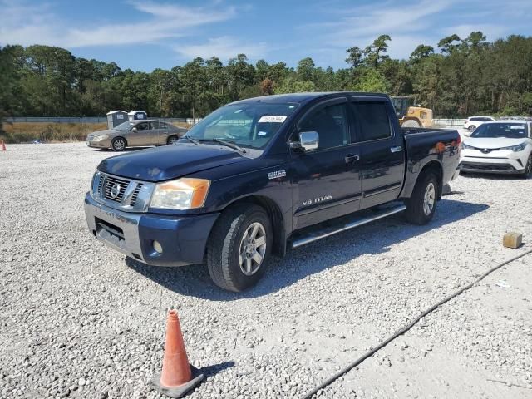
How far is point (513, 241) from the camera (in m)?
5.383
